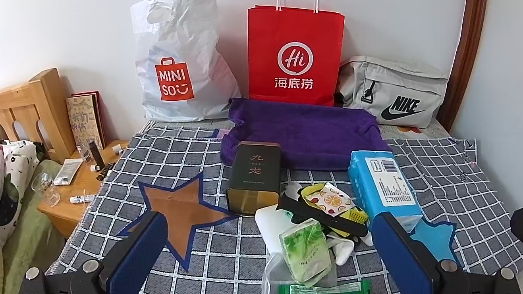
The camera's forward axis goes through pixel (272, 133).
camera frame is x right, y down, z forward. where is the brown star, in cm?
(-14.8, 11.4, 37.0)
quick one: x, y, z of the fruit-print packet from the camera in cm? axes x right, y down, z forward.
(8.8, 8.2, 36.1)
